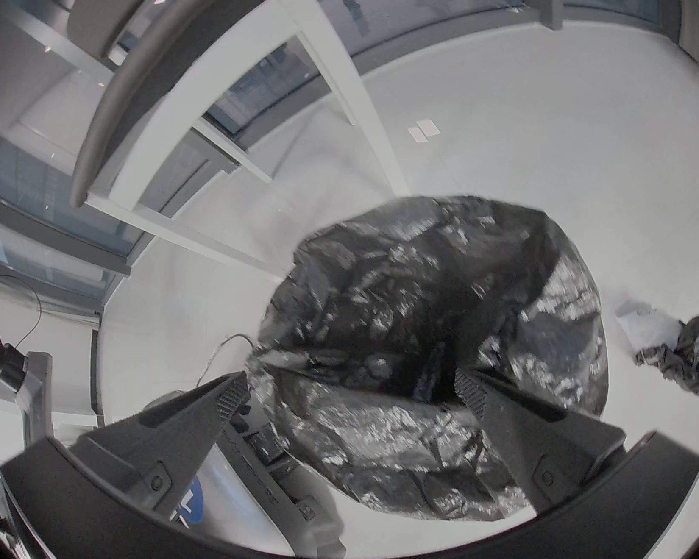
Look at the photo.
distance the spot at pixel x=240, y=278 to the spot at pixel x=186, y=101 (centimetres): 51.3
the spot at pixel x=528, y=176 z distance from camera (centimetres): 30.4
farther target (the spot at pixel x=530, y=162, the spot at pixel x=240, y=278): spot at pixel x=240, y=278
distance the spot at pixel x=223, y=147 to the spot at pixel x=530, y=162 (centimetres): 74.5
